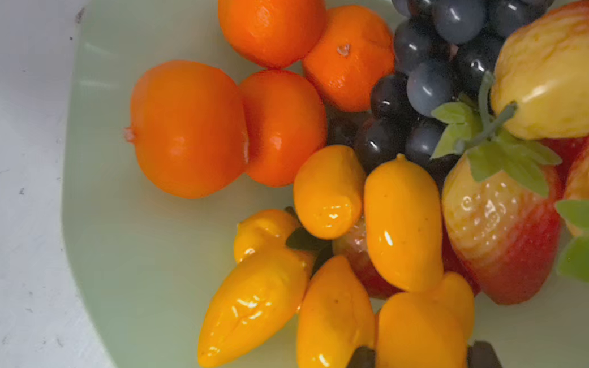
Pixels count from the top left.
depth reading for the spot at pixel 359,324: 11.0 centimeters
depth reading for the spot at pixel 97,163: 15.1 centimeters
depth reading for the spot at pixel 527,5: 8.6 centimeters
